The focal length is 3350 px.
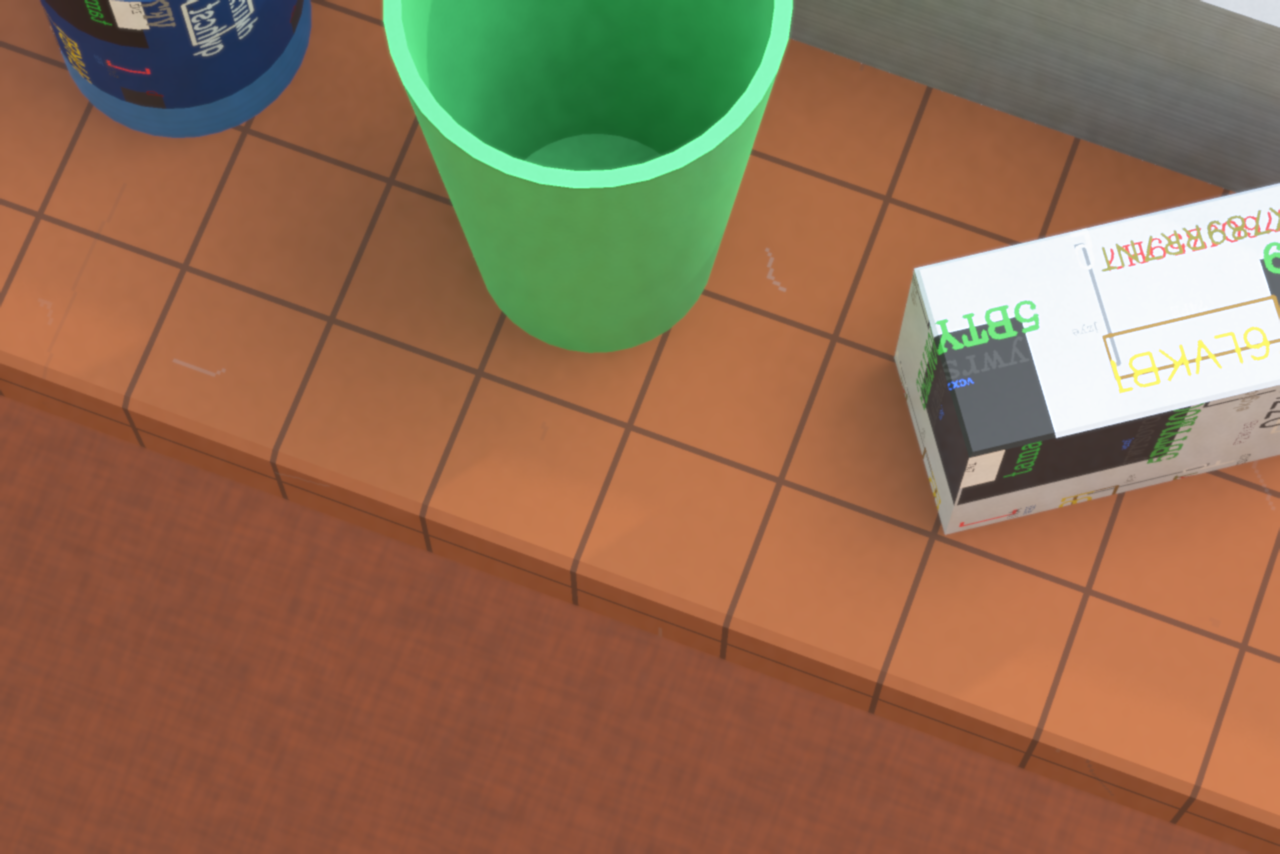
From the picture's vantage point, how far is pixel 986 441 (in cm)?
59.9

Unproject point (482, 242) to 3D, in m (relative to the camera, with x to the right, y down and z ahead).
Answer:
(-0.029, -0.034, 0.610)

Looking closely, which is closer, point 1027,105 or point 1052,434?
point 1052,434

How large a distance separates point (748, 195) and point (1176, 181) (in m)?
0.086

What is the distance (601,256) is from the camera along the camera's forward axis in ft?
1.934

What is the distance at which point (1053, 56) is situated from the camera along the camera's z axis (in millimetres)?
642

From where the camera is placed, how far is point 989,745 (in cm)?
65.4

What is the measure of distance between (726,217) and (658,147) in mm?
51

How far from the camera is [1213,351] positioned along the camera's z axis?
23.78 inches

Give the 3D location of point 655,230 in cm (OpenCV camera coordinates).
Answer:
(0.3, -3.4, 58.1)

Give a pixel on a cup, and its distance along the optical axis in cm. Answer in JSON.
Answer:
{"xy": [590, 115], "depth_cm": 66.1}

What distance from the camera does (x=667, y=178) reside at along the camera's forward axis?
552 millimetres

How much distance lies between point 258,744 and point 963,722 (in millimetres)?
917

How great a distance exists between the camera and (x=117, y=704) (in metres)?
1.532

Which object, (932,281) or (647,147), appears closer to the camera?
(932,281)

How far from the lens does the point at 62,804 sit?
151.8 cm

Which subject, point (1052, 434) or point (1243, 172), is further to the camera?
point (1243, 172)

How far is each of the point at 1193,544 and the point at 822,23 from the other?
0.415 ft
